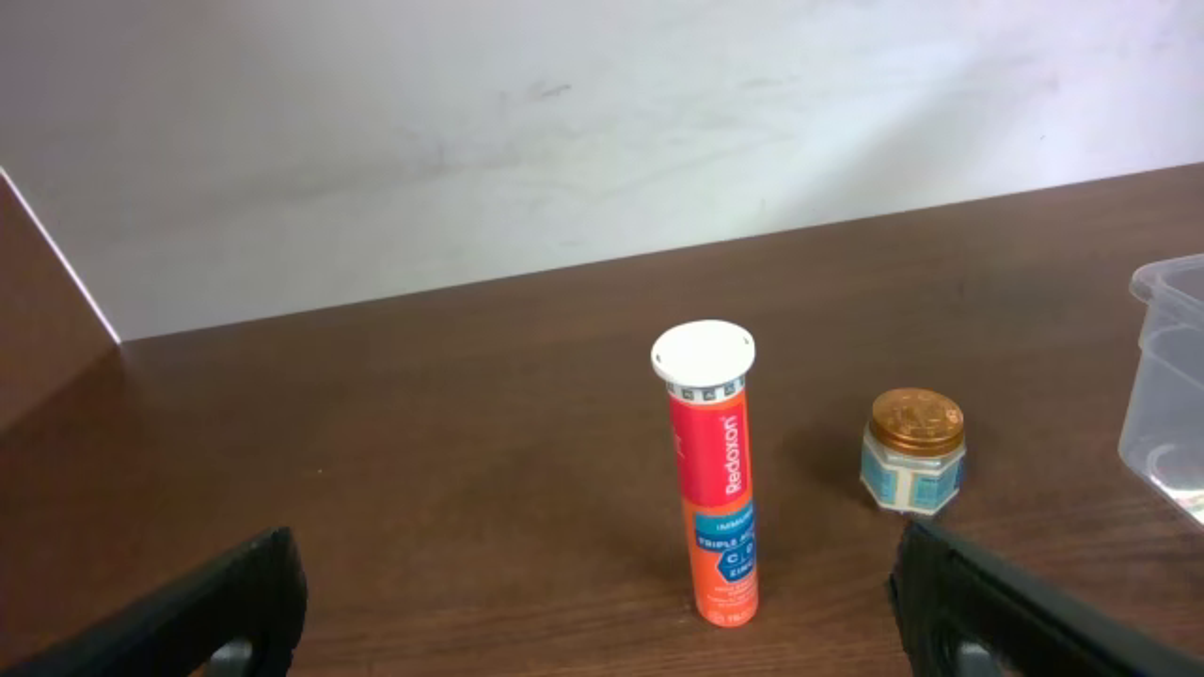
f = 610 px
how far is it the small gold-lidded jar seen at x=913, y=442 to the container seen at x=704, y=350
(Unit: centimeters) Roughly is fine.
The direct distance between the small gold-lidded jar seen at x=913, y=442 and the container seen at x=704, y=350 works out to 13 cm.
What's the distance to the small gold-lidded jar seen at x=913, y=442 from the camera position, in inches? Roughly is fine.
Relative to the camera, the small gold-lidded jar seen at x=913, y=442 sits at a depth of 11 in.
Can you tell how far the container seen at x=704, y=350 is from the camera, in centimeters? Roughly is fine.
Seen from the camera, the container seen at x=704, y=350 lies at a depth of 20 cm.
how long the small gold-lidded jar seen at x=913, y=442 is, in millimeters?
Taking its longest dimension, the small gold-lidded jar seen at x=913, y=442 measures about 58 mm.
